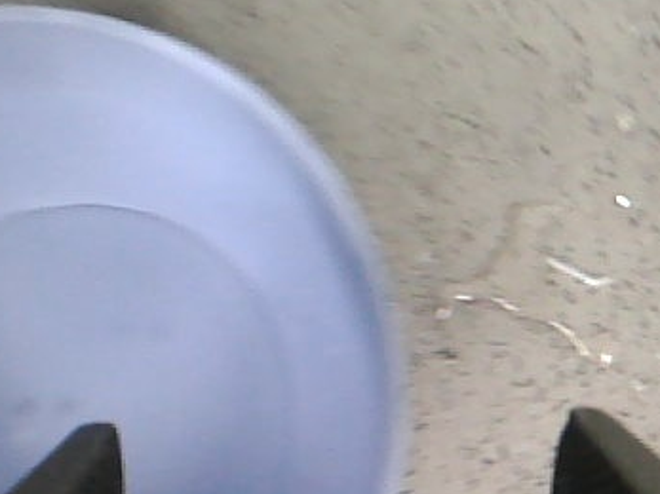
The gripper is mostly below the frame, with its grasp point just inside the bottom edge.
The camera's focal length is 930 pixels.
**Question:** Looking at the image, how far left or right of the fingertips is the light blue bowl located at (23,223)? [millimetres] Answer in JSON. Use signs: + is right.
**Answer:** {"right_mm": -78}

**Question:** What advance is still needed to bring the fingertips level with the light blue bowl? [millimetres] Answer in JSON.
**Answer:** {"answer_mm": 117}

